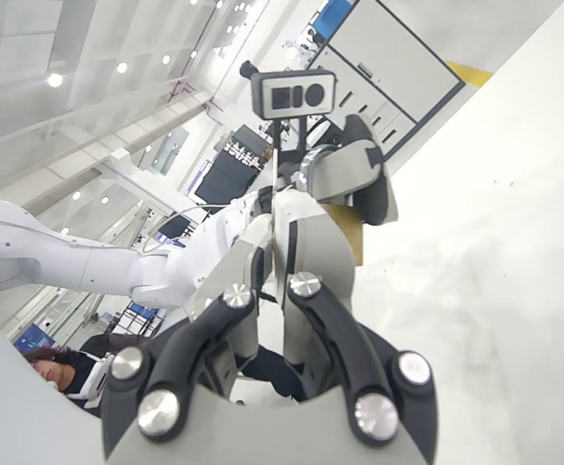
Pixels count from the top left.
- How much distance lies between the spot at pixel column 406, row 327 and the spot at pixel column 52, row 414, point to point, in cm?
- About 42.9 centimeters
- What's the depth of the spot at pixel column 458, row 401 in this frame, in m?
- About 0.248 meters
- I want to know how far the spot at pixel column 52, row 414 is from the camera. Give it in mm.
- About 338 millimeters
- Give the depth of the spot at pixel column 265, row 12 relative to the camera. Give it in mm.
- About 4887 millimeters
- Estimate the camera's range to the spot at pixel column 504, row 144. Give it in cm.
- About 36.0 centimeters
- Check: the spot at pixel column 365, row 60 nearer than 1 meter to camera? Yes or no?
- No
